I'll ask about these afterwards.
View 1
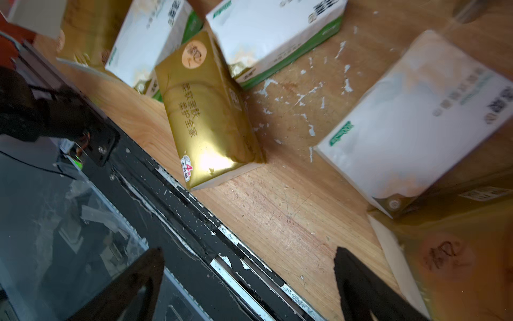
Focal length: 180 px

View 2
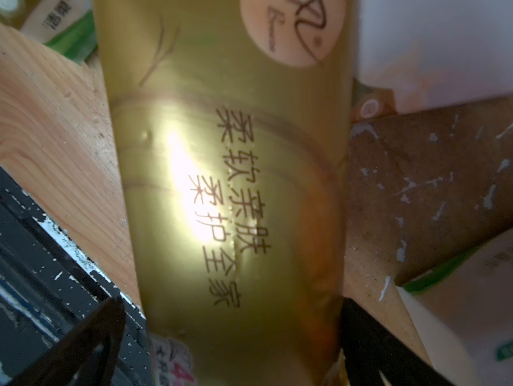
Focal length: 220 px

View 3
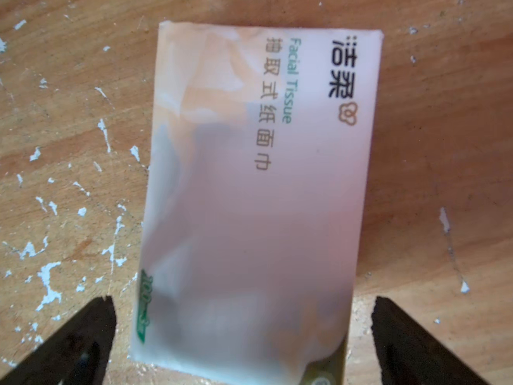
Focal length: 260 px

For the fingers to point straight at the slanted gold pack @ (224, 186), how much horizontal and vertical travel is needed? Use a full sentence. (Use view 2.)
For the TCP to aim directly at the slanted gold pack @ (224, 186), the required in-plane correction is 0.003 metres to the left and 0.059 metres up.

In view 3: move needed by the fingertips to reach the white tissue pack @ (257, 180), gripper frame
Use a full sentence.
In gripper coordinates, the offset from the fingertips to the white tissue pack @ (257, 180) is 0.003 metres to the right, 0.040 metres up and 0.022 metres forward.

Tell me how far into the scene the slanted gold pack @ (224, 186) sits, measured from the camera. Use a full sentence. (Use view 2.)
The depth of the slanted gold pack @ (224, 186) is 0.065 metres.

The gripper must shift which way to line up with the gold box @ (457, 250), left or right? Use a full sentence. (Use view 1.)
To grasp the gold box @ (457, 250), the jaws have to slide right.

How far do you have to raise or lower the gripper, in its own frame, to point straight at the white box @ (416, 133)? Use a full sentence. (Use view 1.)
Seen from the wrist camera, the white box @ (416, 133) sits off the gripper axis vertically, at 0.037 metres up.

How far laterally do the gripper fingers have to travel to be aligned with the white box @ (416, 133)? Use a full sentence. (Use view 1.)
Compared with the fingertips, the white box @ (416, 133) sits off to the side by 0.138 metres to the right.

